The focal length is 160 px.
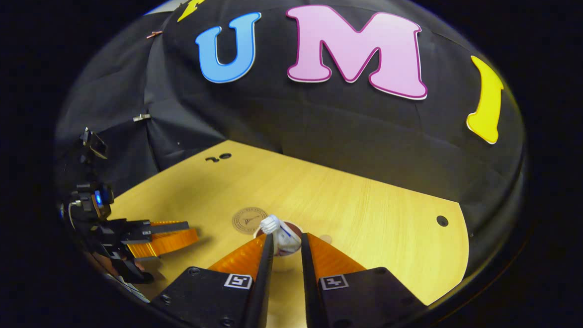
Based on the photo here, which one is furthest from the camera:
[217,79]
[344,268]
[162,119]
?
[162,119]

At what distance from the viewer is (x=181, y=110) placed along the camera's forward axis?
1.988 ft

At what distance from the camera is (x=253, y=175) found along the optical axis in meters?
0.48

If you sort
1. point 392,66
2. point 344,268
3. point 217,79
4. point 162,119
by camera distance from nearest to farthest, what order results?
point 344,268
point 392,66
point 217,79
point 162,119

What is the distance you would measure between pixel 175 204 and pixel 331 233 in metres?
0.41

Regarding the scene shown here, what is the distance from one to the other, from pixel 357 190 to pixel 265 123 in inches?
14.92

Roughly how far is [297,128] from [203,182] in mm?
348

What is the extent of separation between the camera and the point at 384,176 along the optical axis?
41.8cm

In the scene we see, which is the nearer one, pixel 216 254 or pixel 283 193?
pixel 216 254

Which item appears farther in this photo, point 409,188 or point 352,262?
point 409,188

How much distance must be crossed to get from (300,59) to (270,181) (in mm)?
390

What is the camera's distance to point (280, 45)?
31.1 centimetres

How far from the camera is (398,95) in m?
0.27

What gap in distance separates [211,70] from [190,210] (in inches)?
21.02

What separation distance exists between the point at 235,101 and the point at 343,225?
21.65 inches

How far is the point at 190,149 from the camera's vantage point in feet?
2.45

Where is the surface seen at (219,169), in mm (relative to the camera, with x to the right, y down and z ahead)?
(-247, 20, 508)

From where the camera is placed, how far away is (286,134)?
510 mm

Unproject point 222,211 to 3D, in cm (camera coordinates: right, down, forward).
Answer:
(-16.4, 12.9, 34.2)

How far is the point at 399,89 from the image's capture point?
26.1cm

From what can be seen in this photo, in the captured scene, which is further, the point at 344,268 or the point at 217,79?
the point at 217,79

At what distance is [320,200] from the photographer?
0.39 metres

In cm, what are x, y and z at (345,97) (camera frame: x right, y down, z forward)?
(13.2, -18.3, 34.1)
